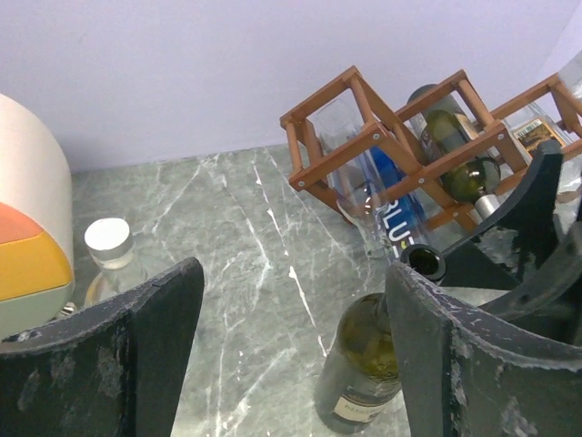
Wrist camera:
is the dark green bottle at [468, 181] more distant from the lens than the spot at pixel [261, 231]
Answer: Nope.
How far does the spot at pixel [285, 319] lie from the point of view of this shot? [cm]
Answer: That's 52.2 centimeters.
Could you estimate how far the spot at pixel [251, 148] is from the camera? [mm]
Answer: About 746 millimeters.
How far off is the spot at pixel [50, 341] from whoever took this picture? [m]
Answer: That's 0.072 meters.
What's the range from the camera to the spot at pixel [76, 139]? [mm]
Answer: Somewhere near 638 millimeters.
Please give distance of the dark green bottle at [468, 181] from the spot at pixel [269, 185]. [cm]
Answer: 32.9 centimeters or so.
